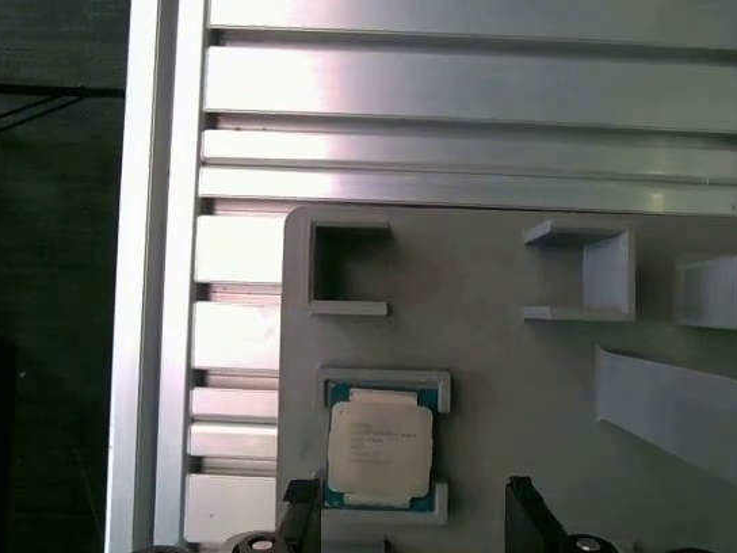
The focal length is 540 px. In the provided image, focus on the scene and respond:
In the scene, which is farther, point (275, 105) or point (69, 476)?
point (69, 476)

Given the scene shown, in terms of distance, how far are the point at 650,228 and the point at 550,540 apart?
179mm

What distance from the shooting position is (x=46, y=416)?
109.8 centimetres

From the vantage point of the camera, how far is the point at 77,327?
1110 millimetres

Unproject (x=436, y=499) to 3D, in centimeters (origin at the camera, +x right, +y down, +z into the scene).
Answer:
(2.9, 9.5, 22.5)

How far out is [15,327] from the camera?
1.11 metres

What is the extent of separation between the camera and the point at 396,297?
0.24 m

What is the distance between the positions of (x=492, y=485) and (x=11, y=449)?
1194 mm

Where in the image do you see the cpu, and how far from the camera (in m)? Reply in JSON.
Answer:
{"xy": [380, 447], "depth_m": 0.223}

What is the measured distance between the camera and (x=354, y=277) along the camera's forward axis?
0.24 metres

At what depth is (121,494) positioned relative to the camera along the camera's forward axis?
24.8 cm

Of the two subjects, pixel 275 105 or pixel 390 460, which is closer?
pixel 390 460

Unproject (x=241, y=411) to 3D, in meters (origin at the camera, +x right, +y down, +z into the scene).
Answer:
(-0.059, 0.062, 0.249)

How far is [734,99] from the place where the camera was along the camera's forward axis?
24.8 cm

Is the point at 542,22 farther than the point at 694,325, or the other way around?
the point at 542,22

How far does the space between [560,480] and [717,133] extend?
17.7 cm

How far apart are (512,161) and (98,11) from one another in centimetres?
121.6

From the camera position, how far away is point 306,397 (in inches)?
9.46
